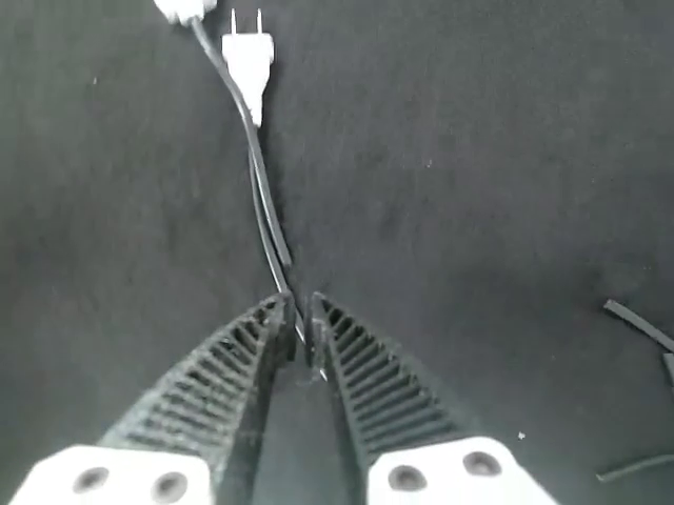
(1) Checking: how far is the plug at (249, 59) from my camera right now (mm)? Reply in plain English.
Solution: I'd say 225 millimeters.
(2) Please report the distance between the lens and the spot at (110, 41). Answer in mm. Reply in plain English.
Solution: The spot at (110, 41) sits about 239 millimeters away.
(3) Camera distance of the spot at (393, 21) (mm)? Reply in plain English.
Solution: The camera is 234 millimeters from the spot at (393, 21).
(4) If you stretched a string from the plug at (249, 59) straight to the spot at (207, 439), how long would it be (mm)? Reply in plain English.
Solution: Roughly 187 millimeters.
